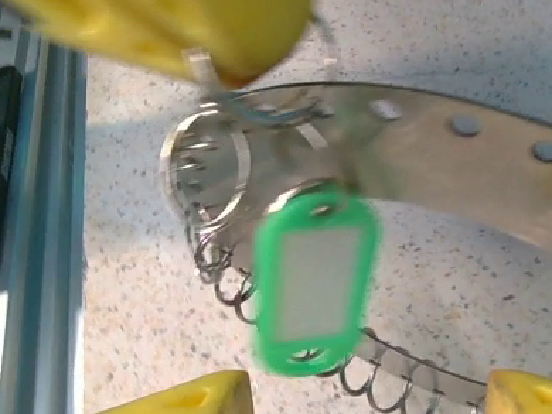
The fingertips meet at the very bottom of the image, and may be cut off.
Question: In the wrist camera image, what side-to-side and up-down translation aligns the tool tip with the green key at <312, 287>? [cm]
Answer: left: 1.0; up: 1.3

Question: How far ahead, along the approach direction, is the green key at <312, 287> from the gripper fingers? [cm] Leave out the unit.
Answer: 1.3

